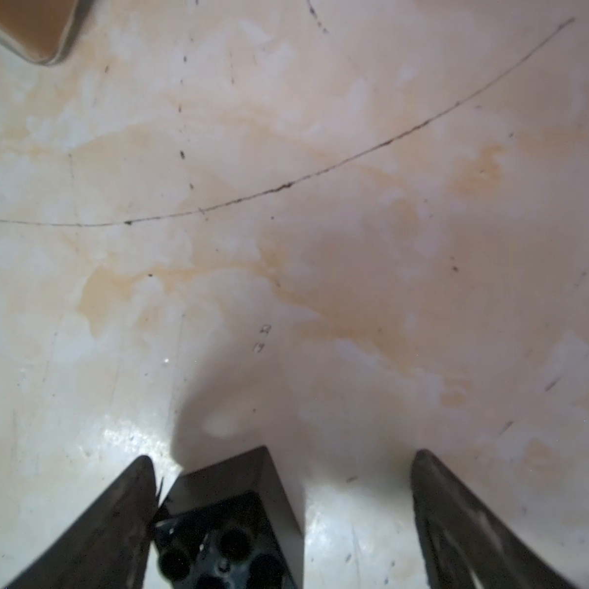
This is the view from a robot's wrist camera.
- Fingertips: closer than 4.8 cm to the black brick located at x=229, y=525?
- yes
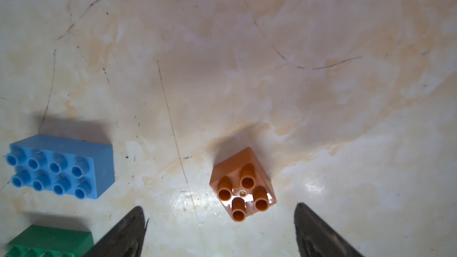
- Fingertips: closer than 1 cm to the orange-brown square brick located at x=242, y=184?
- no
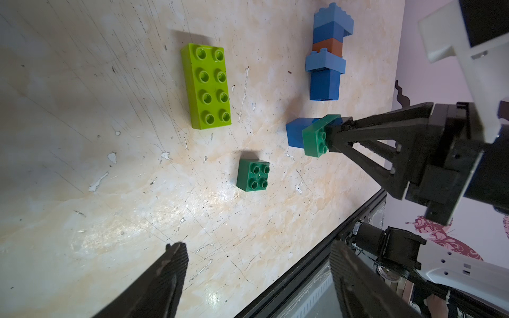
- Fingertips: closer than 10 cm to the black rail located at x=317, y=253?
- no
